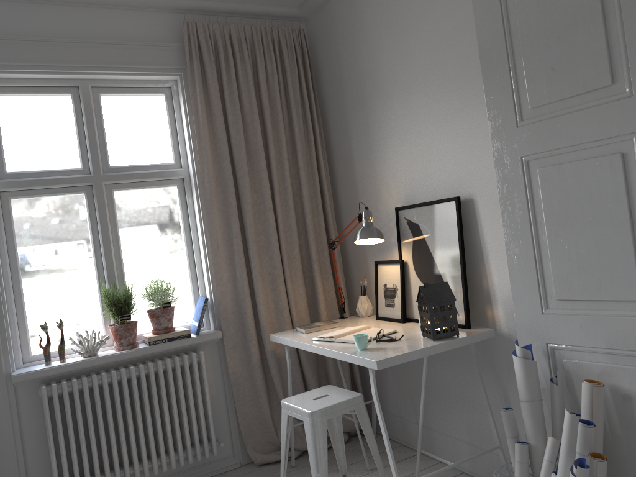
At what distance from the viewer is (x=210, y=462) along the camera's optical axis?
3.22 meters

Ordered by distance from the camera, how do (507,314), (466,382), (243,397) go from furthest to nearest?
1. (243,397)
2. (466,382)
3. (507,314)

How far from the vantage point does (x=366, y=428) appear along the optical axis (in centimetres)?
257

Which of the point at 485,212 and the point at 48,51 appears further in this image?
the point at 48,51

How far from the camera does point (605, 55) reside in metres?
1.82

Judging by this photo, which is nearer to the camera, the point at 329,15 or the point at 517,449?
the point at 517,449

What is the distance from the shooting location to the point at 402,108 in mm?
2909

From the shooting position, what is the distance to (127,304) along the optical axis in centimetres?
301

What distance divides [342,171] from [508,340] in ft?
5.07

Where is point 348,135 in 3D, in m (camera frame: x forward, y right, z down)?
(3.40, 0.19, -0.62)

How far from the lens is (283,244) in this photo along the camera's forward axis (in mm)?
3366

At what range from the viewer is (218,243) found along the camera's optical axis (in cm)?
322

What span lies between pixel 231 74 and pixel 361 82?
78cm

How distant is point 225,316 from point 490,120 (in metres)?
1.86

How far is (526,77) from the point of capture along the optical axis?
6.71 feet

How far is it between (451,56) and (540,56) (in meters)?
0.62

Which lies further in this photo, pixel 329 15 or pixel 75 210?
pixel 329 15

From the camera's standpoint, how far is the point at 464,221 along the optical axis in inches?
102

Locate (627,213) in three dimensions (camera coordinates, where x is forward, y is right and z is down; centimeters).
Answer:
(181, 102, -8)

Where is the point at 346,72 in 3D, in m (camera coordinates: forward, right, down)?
(3.34, 0.17, -0.99)

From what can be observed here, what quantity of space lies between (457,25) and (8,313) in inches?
104

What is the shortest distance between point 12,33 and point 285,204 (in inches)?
68.1

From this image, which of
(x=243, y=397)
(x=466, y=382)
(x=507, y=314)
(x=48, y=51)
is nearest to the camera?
(x=507, y=314)
